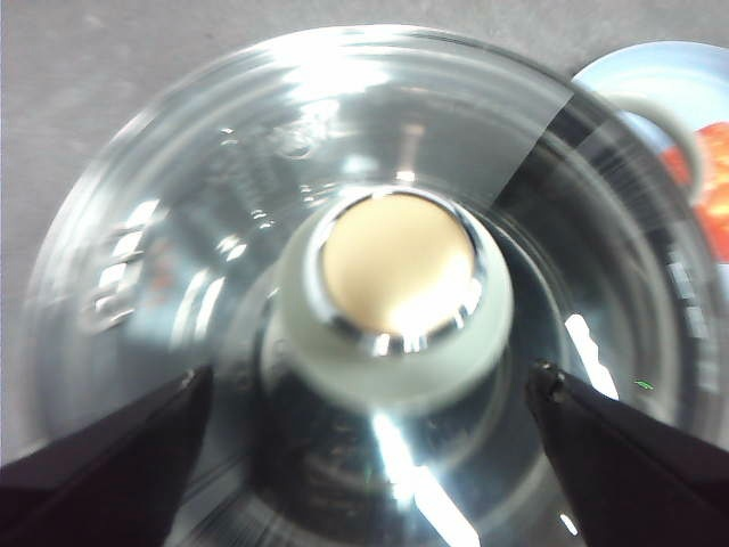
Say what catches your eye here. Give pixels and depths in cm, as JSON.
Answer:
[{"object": "knob", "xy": [394, 298], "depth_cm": 12.7}]

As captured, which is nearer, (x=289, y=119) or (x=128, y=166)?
(x=128, y=166)

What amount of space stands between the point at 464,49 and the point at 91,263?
17.0 cm

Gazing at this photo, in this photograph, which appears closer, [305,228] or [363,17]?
[305,228]

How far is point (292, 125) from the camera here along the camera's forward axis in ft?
0.754

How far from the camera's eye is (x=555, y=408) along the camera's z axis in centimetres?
11.7

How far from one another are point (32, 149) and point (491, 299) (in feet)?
1.186

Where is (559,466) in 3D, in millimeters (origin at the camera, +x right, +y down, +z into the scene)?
(42, 43, 116)

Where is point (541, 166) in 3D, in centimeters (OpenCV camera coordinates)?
(7.3, -4.7, 22.5)

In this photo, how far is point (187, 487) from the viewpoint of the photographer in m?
0.115

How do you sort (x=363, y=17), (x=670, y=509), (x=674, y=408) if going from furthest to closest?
(x=363, y=17), (x=674, y=408), (x=670, y=509)

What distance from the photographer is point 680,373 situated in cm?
18.4

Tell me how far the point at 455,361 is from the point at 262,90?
0.143 metres

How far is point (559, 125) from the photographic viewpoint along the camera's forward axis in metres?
0.216

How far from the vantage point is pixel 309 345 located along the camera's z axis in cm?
14.5

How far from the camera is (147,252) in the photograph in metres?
0.209

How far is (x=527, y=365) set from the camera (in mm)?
250

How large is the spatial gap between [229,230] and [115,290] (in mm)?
56
